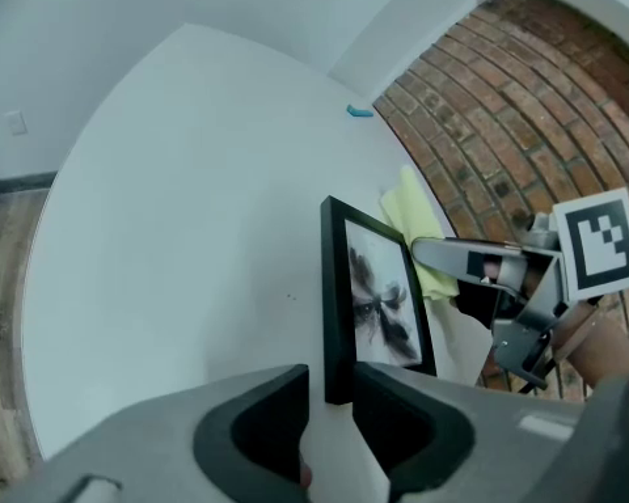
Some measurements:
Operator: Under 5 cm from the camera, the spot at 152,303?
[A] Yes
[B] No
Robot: B
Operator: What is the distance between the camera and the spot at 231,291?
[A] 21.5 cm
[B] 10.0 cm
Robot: B
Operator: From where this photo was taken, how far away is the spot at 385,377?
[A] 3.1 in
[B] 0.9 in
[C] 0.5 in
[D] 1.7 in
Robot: A
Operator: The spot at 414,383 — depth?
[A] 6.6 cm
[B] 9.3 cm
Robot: A
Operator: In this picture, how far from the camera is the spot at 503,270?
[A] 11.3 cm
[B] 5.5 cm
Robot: A
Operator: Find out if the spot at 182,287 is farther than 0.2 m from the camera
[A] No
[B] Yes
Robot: A
